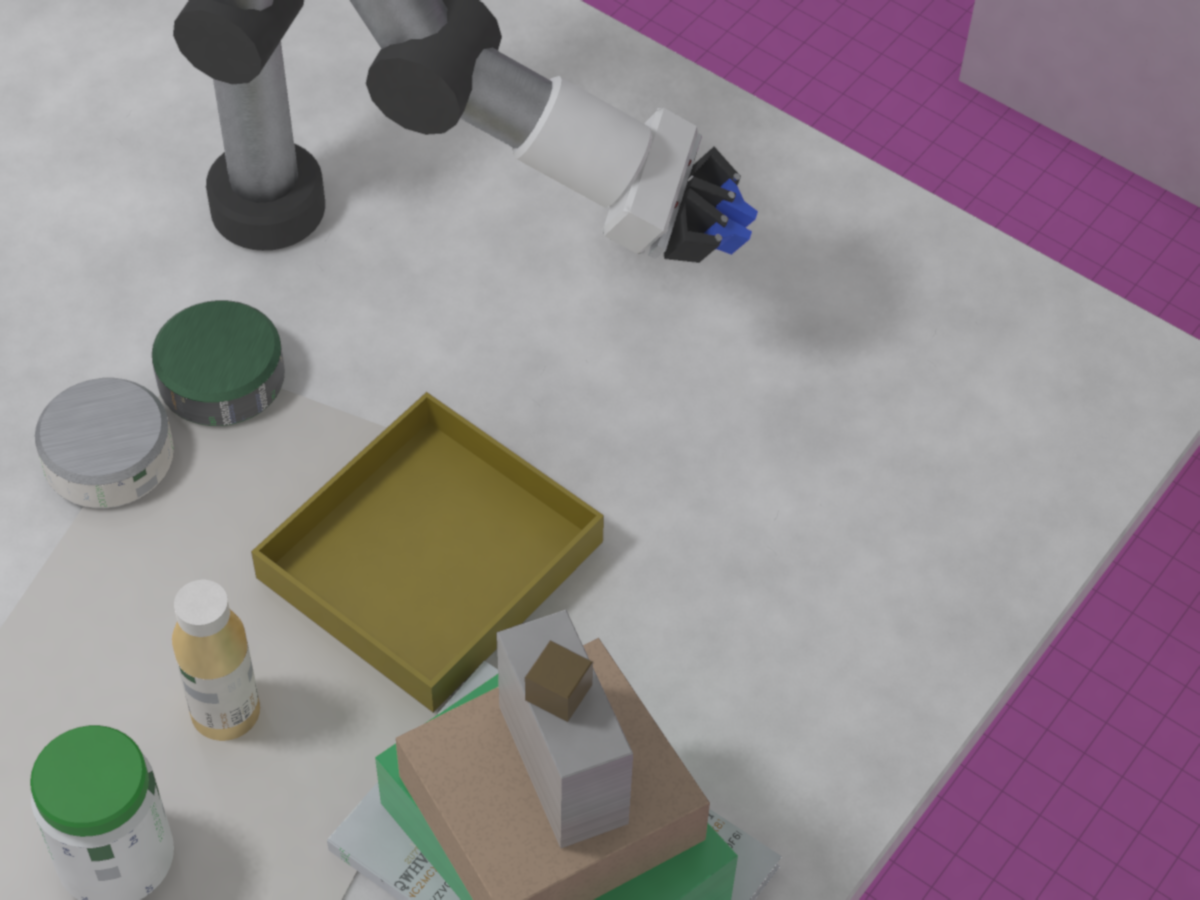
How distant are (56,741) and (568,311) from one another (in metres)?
0.495

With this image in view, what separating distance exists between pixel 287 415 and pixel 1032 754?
3.832 feet

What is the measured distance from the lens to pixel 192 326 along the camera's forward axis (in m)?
1.544

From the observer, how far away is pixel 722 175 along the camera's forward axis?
148.4cm

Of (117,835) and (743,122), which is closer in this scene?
(117,835)

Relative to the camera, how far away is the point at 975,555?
149.7 cm

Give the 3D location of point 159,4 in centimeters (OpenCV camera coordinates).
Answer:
(-33.4, -33.8, 177.1)

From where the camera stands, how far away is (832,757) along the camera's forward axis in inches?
55.53

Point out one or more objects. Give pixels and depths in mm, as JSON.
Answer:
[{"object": "bottle", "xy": [214, 662], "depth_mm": 1334}, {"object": "jar", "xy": [101, 814], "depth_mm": 1261}]

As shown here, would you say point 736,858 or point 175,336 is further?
point 175,336

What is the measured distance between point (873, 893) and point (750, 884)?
104.5 cm

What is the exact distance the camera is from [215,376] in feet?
4.990

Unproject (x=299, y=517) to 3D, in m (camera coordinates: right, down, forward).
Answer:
(-0.189, 0.042, 1.468)

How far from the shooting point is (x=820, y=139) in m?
1.704

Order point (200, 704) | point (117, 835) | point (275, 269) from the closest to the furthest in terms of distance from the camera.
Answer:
point (117, 835), point (200, 704), point (275, 269)

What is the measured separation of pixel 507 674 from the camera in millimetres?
1230

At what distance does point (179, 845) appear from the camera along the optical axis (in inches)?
53.77

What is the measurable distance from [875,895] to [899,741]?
0.977 metres
